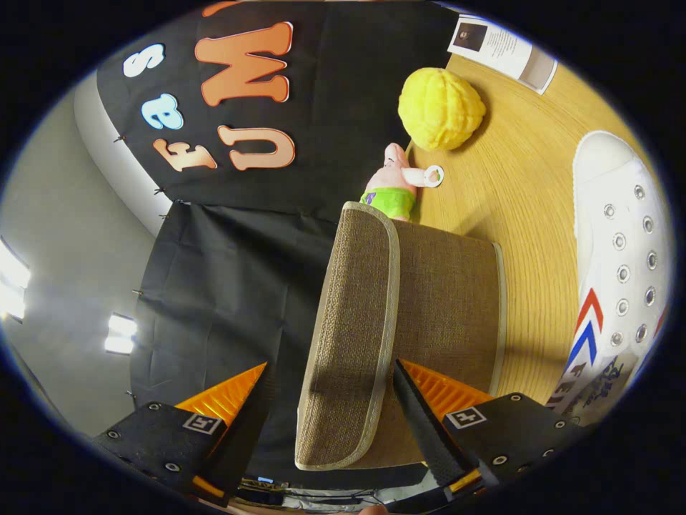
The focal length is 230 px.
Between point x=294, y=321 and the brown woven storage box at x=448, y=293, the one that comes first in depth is the brown woven storage box at x=448, y=293.
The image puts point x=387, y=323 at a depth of 15.2 cm.
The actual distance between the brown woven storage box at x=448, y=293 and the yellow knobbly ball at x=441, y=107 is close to 25.9 cm.
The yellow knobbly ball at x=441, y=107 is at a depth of 21.9 cm.
